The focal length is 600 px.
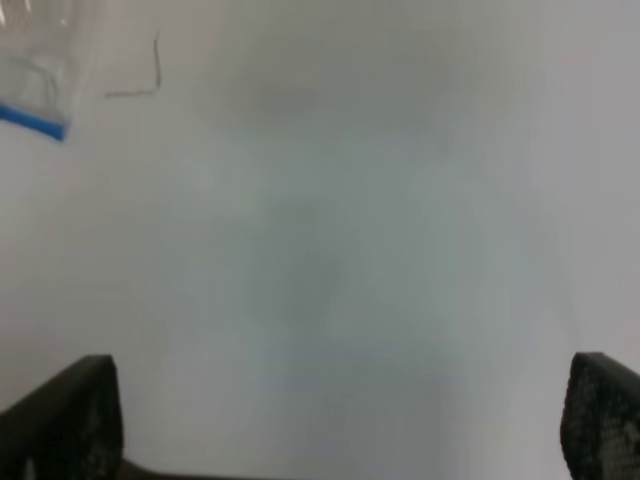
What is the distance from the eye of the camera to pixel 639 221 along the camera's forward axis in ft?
1.366

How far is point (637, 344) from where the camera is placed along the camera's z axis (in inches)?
15.63

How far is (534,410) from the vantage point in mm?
390

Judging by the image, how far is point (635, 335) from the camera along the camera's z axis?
1.309 ft

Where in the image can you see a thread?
[157, 70]

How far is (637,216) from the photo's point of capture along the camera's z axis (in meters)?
0.418

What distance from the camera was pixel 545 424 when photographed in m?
0.387
